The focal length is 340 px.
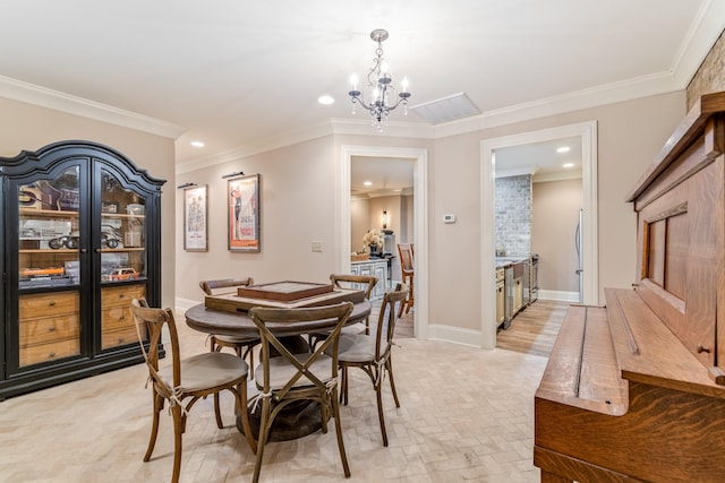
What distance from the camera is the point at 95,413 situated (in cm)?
225

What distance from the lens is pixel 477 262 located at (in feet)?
11.7

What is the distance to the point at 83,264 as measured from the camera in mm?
2848

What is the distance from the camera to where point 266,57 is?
7.94 ft

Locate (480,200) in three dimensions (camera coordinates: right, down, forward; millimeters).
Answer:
(1220, -420, 3547)

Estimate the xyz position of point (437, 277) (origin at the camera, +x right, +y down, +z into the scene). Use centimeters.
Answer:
(84, 40, 384)

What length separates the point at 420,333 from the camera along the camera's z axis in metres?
3.88

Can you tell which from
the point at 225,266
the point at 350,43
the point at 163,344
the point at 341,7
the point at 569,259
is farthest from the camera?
the point at 569,259

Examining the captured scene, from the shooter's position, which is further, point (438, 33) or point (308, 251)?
point (308, 251)

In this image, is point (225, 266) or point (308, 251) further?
point (225, 266)

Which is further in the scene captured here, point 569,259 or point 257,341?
point 569,259

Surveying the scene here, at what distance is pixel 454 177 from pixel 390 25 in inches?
77.2

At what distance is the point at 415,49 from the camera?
91.2 inches

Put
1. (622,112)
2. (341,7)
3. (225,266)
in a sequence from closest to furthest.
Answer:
(341,7) → (622,112) → (225,266)

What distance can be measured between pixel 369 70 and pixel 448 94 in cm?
82

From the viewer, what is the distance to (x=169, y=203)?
380 centimetres

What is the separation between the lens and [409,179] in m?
7.03

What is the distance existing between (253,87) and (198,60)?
20.1 inches

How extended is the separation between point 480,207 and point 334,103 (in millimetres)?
1785

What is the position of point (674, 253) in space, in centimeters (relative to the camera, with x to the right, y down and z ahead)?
(94, 4, 103)

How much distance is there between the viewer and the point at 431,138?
12.6 feet

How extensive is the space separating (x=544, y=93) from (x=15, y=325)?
15.0 feet

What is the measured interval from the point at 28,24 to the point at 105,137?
144 centimetres
